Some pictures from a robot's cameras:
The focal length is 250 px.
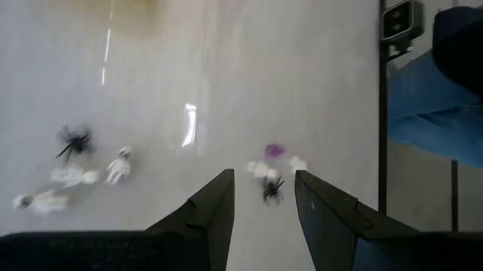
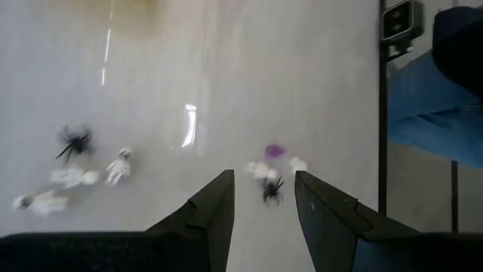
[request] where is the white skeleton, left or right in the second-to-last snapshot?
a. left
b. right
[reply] a
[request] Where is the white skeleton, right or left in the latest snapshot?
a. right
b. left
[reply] b
